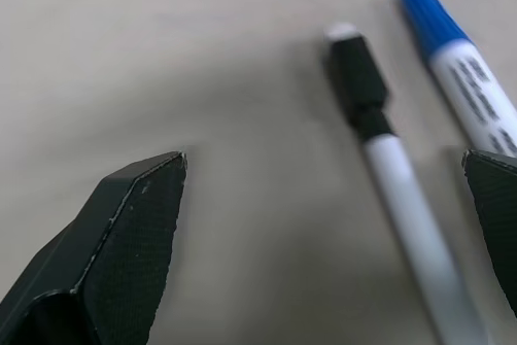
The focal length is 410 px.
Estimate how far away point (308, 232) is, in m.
0.099
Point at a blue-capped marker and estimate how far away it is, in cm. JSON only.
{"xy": [494, 128], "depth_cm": 10.0}
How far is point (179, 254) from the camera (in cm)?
9.6
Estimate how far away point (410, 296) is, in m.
0.091
